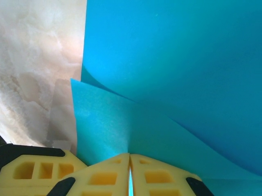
Prompt: How does the arm need to move the fingertips, in the gripper frame, to reach the paper located at (171, 70) in mm? No need to be exact. Don't use digits.
Response: Fourteen millimetres to the right; fifty-seven millimetres up; eleven millimetres back.

